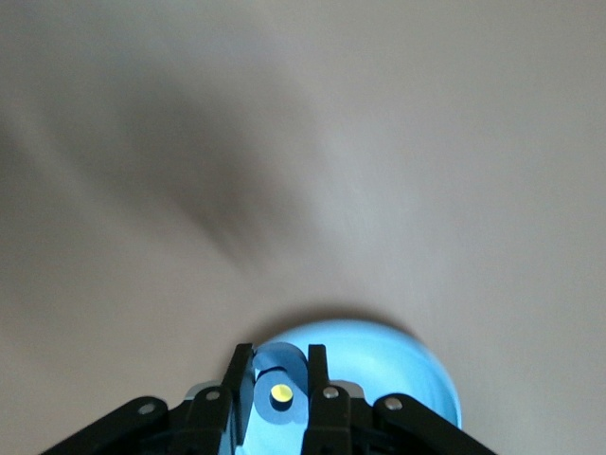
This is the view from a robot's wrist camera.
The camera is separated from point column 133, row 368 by 29.4 cm.
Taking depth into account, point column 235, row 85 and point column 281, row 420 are 20.8 cm apart.
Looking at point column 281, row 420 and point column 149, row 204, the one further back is point column 149, row 204.
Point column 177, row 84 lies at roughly 24.9 cm from the camera.
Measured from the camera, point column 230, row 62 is 24.8 cm away.
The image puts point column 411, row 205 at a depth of 27.6 cm.
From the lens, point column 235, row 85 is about 25.1 cm away.
